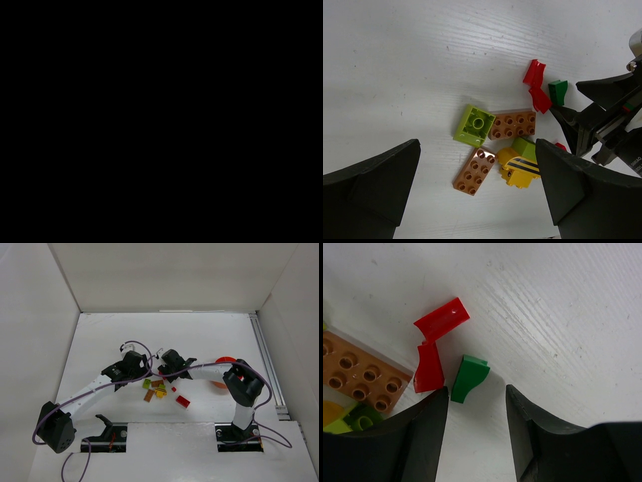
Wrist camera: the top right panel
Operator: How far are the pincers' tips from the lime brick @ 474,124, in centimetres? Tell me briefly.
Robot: The gap between the jaw tips and the lime brick @ 474,124 is about 8.0 cm.
